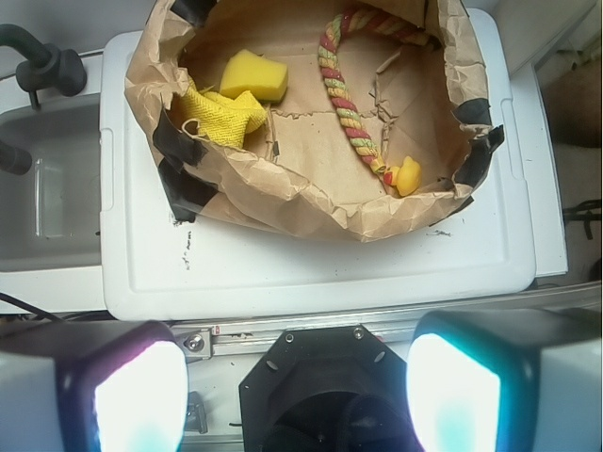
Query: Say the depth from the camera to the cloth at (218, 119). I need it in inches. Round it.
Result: Close to 9 inches.
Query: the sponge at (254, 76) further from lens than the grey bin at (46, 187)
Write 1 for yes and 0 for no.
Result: 0
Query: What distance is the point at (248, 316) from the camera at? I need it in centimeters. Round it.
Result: The point at (248, 316) sits about 29 centimeters away.
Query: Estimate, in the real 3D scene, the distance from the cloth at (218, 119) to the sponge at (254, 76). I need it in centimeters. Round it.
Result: Around 7 centimeters, point to point.
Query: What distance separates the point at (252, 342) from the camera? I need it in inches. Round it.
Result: It's 11 inches away.
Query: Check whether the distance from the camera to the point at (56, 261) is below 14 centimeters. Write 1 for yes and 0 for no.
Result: 0
